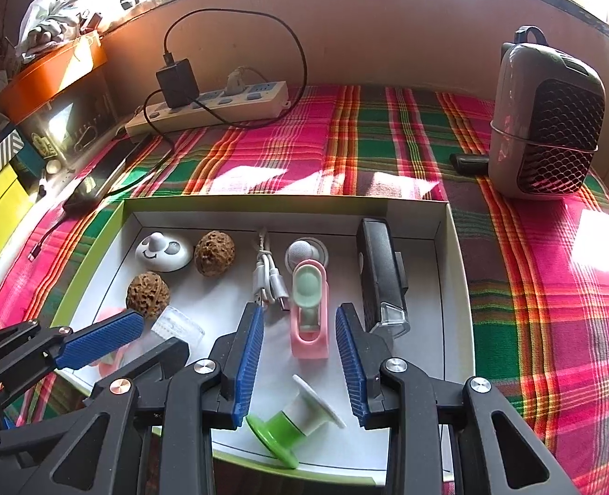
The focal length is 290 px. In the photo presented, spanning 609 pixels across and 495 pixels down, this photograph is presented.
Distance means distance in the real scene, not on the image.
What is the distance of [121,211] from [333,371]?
0.196m

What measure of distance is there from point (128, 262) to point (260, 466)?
0.606ft

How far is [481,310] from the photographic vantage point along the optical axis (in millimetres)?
146

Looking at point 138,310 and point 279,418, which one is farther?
point 138,310

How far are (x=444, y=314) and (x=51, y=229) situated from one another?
41.7 cm

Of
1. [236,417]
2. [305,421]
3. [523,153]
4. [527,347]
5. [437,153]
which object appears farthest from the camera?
[437,153]

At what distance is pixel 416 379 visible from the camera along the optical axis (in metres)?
0.073

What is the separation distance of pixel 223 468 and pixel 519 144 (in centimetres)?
27.6

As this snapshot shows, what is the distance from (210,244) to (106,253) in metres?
0.097

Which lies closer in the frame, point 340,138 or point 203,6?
point 340,138

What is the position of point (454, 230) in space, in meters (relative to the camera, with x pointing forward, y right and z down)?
(0.140, 0.082, -0.009)

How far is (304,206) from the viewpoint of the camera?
0.577 ft

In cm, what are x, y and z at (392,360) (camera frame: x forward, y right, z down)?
(8.2, 2.8, 3.6)

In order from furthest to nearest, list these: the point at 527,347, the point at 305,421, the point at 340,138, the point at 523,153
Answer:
the point at 340,138 → the point at 523,153 → the point at 527,347 → the point at 305,421

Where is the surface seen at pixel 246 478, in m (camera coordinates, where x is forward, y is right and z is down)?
(0.105, -0.028, 0.115)

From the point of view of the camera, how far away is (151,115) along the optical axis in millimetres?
348

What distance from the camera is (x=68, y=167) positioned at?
37.3 centimetres

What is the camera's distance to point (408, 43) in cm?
30.9

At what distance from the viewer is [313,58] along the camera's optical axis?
360mm

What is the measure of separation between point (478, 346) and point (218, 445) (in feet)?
0.489

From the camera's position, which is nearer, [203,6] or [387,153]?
[387,153]

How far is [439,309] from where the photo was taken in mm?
150

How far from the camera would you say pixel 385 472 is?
10.0 centimetres
